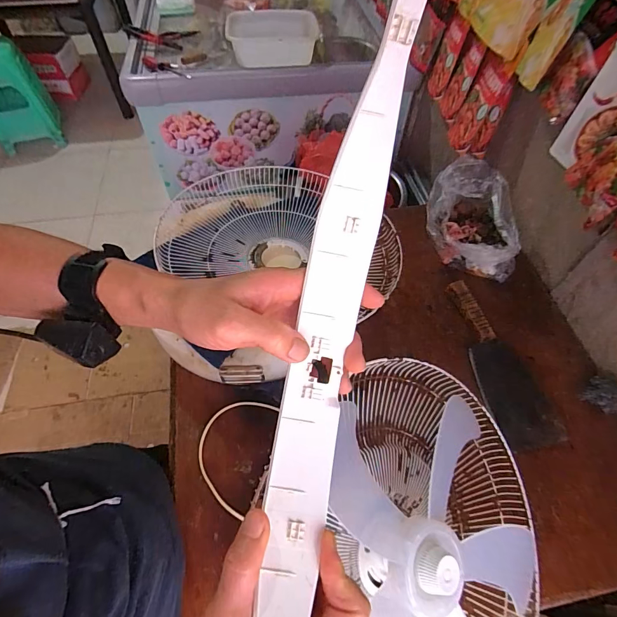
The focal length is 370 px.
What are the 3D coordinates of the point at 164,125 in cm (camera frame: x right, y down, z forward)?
(-48.1, -61.0, 122.8)

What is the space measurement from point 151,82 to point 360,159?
3.914ft

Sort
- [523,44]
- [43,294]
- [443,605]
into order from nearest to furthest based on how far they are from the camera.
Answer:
1. [43,294]
2. [443,605]
3. [523,44]

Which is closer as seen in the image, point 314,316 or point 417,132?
point 314,316

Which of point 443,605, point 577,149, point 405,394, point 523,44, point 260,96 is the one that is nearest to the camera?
point 443,605

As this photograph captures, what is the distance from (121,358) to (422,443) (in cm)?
126.7

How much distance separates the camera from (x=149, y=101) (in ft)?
3.80

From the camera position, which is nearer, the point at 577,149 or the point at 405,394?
the point at 405,394

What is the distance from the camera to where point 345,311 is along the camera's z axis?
11.09 inches

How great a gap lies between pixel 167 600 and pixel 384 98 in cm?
55.2

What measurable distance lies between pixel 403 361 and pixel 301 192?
49.8 centimetres

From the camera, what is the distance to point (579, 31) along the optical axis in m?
0.61

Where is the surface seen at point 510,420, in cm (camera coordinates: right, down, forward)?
(35.6, 19.7, 65.0)

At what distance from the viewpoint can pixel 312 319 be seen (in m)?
0.28

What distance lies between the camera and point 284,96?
1.21 metres

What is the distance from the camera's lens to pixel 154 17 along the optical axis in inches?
55.87

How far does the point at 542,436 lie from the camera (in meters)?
0.63

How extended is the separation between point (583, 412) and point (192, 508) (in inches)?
26.94

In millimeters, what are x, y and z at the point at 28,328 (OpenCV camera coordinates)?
(-1092, 79, 1440)

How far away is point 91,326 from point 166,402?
115.8 cm

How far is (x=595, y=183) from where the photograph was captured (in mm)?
550

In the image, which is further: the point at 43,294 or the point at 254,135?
the point at 254,135

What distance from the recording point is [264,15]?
1242 millimetres
